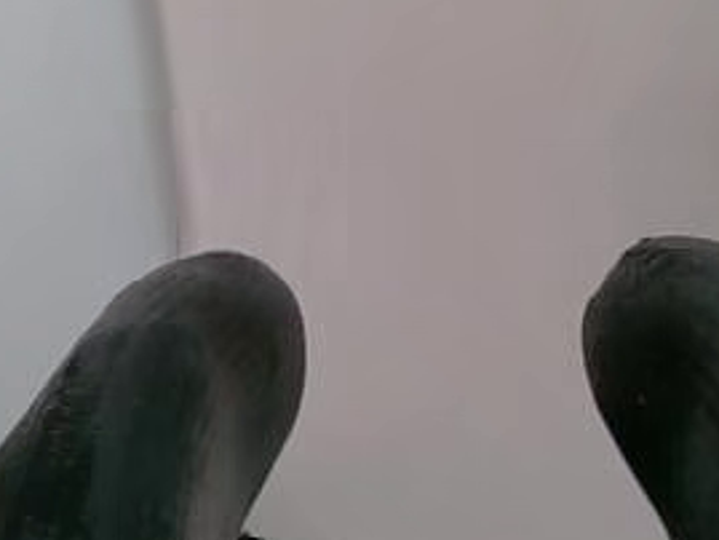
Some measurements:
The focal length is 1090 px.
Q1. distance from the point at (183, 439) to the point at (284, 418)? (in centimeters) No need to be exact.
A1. 3

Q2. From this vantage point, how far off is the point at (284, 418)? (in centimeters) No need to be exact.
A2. 10

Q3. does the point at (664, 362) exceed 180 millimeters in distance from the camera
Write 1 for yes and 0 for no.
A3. 0

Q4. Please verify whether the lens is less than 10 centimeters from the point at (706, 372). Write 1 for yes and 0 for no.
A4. 1

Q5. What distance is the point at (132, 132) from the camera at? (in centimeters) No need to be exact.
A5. 46

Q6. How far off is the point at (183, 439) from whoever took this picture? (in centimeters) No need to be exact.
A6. 7

